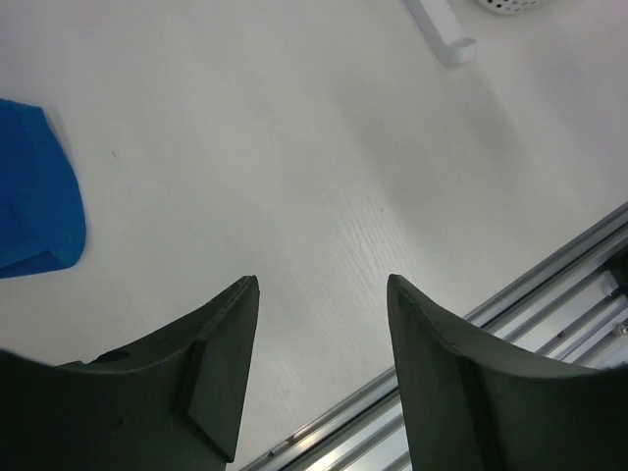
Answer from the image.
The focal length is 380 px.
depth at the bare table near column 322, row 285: 339 mm.
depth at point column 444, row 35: 385 mm.
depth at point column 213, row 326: 94 mm.
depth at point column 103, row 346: 294 mm.
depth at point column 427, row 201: 373 mm.
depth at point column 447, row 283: 366 mm.
